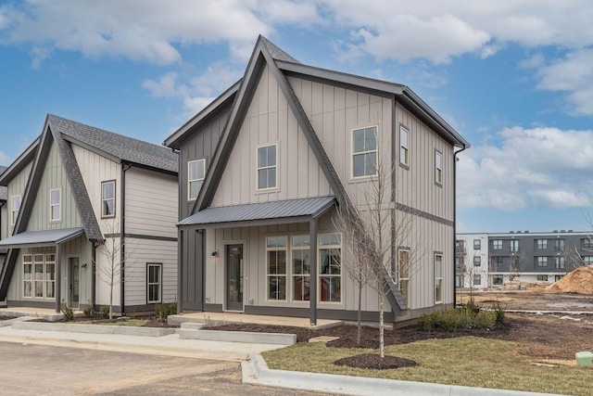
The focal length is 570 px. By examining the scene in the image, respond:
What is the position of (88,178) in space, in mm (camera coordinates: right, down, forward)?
(-8690, -813, 23734)

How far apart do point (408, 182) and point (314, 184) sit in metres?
2.81

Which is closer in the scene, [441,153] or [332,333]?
[332,333]

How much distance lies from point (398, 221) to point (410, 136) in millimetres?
2853

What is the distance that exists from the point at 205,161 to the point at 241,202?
8.87ft

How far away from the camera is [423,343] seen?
13.0 m

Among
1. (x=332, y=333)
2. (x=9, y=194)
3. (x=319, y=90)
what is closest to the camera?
(x=332, y=333)

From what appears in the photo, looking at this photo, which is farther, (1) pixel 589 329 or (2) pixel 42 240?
(2) pixel 42 240

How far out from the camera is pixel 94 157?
23609 mm

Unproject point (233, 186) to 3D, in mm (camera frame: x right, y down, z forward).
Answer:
(-2121, -377, 19266)

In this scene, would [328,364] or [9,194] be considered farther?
[9,194]

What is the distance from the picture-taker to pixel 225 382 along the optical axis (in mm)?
9797

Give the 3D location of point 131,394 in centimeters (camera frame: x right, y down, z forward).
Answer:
(-260, 309, 894)

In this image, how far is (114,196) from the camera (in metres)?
22.8

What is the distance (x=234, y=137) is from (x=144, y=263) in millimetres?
7668

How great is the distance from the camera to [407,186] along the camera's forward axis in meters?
17.0

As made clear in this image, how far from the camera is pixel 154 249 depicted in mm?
24047

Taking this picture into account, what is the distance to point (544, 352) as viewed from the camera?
39.1 ft

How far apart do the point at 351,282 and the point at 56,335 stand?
9322mm

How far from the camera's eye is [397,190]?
16.1 metres

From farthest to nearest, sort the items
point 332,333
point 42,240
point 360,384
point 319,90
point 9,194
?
point 9,194, point 42,240, point 319,90, point 332,333, point 360,384

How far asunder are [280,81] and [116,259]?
1021 centimetres

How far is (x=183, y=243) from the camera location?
20891 mm
